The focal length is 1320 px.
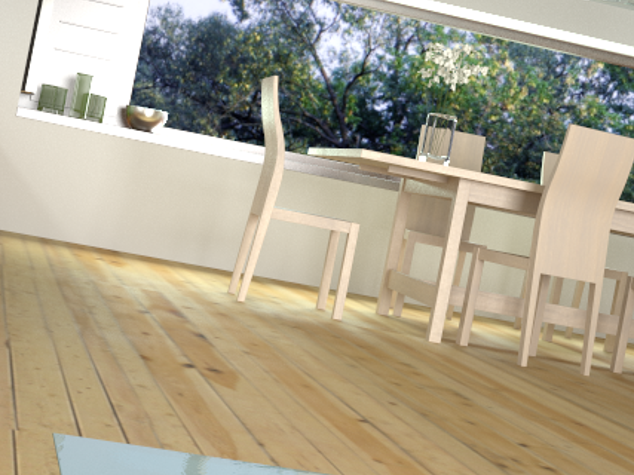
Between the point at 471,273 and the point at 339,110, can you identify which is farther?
the point at 339,110

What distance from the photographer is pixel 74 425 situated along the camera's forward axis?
8.49 ft

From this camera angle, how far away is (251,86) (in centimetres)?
798

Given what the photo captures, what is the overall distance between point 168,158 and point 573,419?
3.81 metres

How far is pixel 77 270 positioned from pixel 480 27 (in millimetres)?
3568

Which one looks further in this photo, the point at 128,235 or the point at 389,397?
the point at 128,235

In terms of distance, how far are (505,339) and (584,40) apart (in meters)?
2.42

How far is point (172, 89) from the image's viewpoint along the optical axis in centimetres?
786

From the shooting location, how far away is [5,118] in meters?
7.22

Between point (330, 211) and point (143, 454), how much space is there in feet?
17.4

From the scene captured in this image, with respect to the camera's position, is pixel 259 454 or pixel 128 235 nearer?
pixel 259 454

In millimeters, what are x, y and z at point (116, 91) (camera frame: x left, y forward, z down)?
(1188, 7720, -866)

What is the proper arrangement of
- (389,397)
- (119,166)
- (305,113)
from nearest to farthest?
(389,397) < (119,166) < (305,113)

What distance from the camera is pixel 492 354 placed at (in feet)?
18.9

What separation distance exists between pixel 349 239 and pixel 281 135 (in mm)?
557

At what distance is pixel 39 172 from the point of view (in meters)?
7.29

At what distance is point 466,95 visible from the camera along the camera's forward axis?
8.31 m

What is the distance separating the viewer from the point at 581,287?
24.8ft

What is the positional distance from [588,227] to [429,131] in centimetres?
93

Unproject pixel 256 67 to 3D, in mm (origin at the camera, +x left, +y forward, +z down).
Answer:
(372, 7971, -1037)

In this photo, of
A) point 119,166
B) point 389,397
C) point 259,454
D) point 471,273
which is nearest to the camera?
point 259,454

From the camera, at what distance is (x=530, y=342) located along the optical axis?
603 cm

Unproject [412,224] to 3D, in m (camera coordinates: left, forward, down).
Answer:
(-0.51, 7.14, -0.07)
